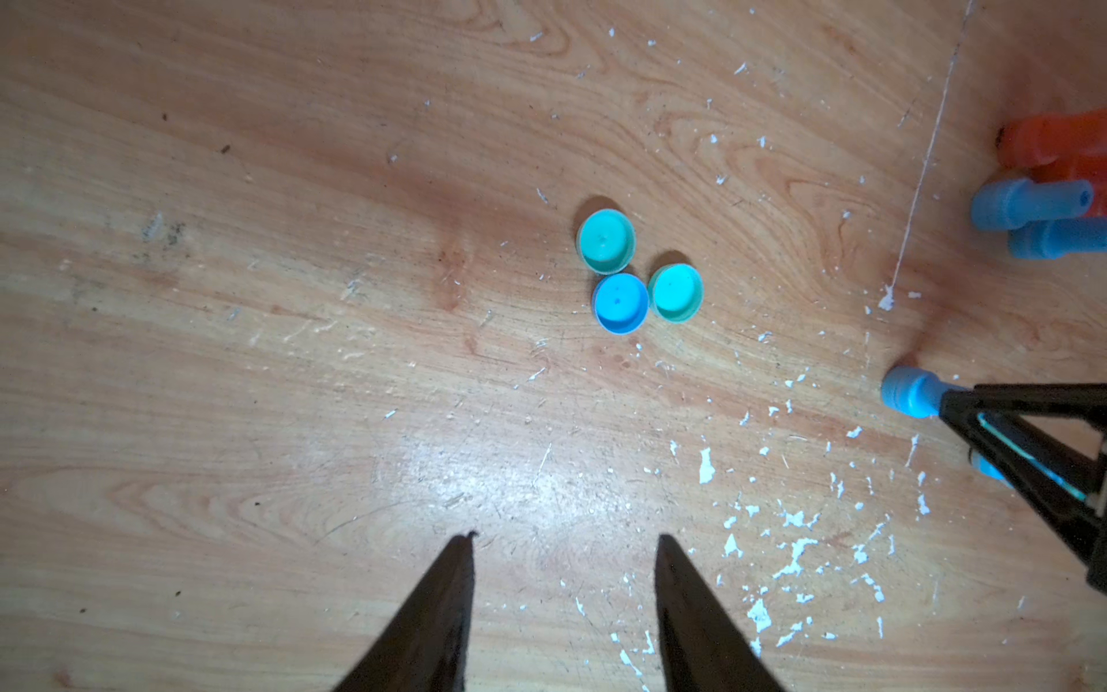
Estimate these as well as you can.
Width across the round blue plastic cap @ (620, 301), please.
Approx. 2.7 cm
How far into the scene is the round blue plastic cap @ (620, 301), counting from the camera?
Approx. 18.4 cm
